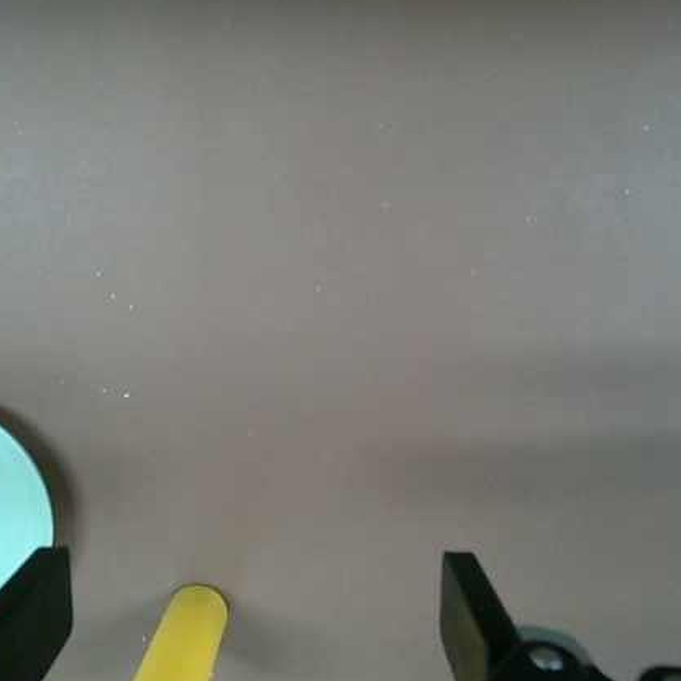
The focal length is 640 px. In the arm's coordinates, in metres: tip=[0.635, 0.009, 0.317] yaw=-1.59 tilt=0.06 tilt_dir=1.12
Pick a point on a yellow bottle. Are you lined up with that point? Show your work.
Yellow bottle: at (176, 652)
Where the gripper would land: (310, 374)
Gap right in the image ≈ -0.088 m
Gap up in the image ≈ -0.175 m
Image right, in the arm's axes = (cos(yaw), sin(yaw)) = (cos(-1.59), sin(-1.59)) = (-0.019, -1.000)
Image up, in the arm's axes = (-sin(yaw), cos(yaw)) = (1.000, -0.019)
Move = gap right * image right + gap up * image up = -0.088 * (-0.019, -1.000) + (-0.175) * (1.000, -0.019) = (-0.173, 0.091) m
Target = tip + move = (0.635, 0.009) + (-0.173, 0.091) = (0.462, 0.100) m
Length of the move = sqrt((-0.173)^2 + 0.091^2) = 0.195 m
Lined up (within 0.02 m)? 0.195 >= 0.02, so no
